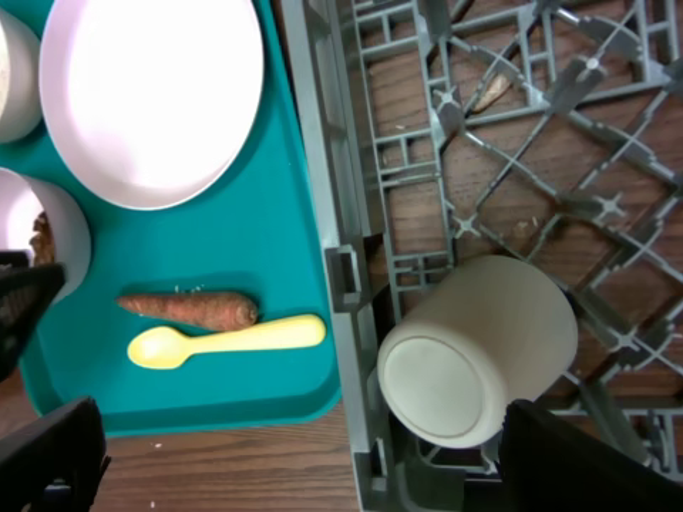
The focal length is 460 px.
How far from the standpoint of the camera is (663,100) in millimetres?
250

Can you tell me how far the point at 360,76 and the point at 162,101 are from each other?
0.150 metres

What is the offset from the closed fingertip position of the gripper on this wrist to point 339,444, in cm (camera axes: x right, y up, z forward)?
(0.7, -10.0, 23.5)

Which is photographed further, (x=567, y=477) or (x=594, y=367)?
(x=594, y=367)

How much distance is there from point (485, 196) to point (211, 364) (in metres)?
0.228

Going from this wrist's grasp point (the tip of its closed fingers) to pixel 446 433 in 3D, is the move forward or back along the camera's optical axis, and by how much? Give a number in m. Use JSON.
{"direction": "forward", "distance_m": 0.094}

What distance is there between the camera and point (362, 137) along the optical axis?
0.265 m

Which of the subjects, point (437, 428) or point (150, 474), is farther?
point (150, 474)

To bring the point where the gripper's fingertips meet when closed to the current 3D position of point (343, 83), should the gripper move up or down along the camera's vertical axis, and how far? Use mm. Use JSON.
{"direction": "up", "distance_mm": 123}

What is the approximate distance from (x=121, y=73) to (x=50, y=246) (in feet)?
0.475

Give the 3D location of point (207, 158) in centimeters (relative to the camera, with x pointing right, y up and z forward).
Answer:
(-9.5, 6.9, 31.8)

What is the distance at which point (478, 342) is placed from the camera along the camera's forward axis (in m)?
0.180

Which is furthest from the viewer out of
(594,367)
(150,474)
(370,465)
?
(150,474)

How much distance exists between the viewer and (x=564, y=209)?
265mm

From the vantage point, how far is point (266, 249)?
0.320 meters

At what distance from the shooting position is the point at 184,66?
0.315 metres

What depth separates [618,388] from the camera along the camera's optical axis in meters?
0.273

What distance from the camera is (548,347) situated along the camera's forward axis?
0.684 ft

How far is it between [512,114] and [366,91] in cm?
8.3

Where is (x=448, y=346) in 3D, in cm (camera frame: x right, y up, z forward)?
(4.0, -3.4, 18.0)

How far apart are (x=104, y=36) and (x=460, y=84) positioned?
0.259 metres

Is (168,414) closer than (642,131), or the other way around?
(642,131)

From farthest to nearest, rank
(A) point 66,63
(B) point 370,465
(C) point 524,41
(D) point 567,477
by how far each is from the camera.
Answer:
(A) point 66,63 > (C) point 524,41 > (B) point 370,465 > (D) point 567,477

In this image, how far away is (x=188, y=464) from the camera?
36.8 centimetres

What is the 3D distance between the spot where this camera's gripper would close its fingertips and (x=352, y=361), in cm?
11.6

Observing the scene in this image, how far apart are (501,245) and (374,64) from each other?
0.133m

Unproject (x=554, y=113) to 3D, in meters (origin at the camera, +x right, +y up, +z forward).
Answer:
(0.109, 0.074, 0.248)
